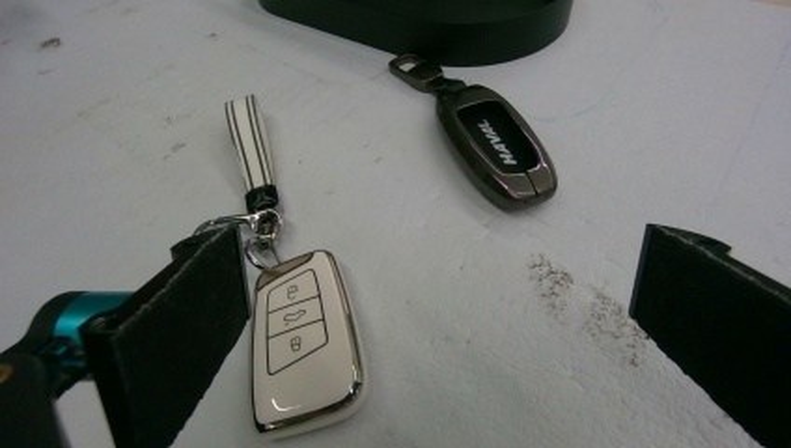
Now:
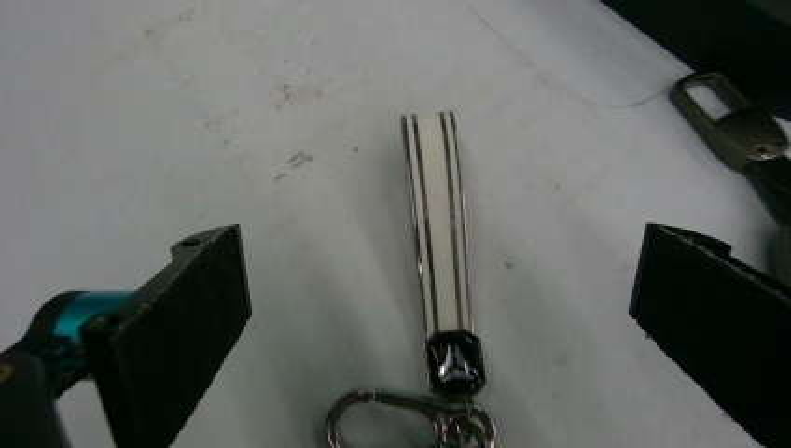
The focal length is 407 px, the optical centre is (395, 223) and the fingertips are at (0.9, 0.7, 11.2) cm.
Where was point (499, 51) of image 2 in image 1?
[294, 74]
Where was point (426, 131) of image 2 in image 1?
[237, 106]
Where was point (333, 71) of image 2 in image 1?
[197, 105]
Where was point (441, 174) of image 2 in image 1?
[247, 124]
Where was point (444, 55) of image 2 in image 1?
[263, 82]
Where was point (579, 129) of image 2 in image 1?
[339, 96]
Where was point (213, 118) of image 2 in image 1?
[124, 142]
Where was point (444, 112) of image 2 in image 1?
[248, 96]
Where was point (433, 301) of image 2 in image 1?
[250, 179]
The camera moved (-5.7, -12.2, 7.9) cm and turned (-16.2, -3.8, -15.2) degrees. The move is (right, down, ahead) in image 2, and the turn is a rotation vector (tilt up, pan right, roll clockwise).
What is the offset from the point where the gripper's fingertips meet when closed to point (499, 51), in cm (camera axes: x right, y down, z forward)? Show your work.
In image 1: (294, 74)
Lens distortion: small
Corrected for the turn = (294, 74) rotated by (16.2, 3.8, 15.2) degrees = (373, -95)
Disparity in y = -95 - 51 = -146 px
Pixels from centre = -95 - 223 = -318 px
Depth = (focal length * move down - pixels from centre * move ahead) / disparity = (407 * (-12.2) - (-318) * 7.9) / (-146) = (-4965.4 - (-2512.2)) / (-146) = -2453.2 / (-146) = 16.8 cm
Right of the camera = (x - centre x) * depth / focal length = (499 - 395) * 16.8 / 407 = 4.3 cm
Down from the camera = (y - centre y) * depth / focal length = (51 - 223) * 16.8 / 407 = -7.1 cm
Offset = (right, down, depth) - fingertips = (4.3, -7.1, 16.8) - (0.9, 0.7, 11.2) = (3.4, -7.8, 5.6) cm
Would closing now pinch that exact spot? no
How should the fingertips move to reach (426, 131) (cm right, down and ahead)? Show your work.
In image 1: (237, 106)
Lens distortion: small
Corrected for the turn = (237, 106) rotated by (16.2, 3.8, 15.2) degrees = (303, -69)
Disparity in y = -69 - 131 = -200 px
Pixels from centre = -69 - 223 = -292 px
Depth = (focal length * move down - pixels from centre * move ahead) / disparity = (407 * (-12.2) - (-292) * 7.9) / (-200) = (-4965.4 - (-2306.8)) / (-200) = -2658.6 / (-200) = 13.3 cm
Right of the camera = (x - centre x) * depth / focal length = (426 - 395) * 13.3 / 407 = 1.0 cm
Down from the camera = (y - centre y) * depth / focal length = (131 - 223) * 13.3 / 407 = -3.0 cm
Offset = (right, down, depth) - fingertips = (1.0, -3.0, 13.3) - (0.9, 0.7, 11.2) = (0.1, -3.7, 2.1) cm
Would closing now pinch that exact spot? no
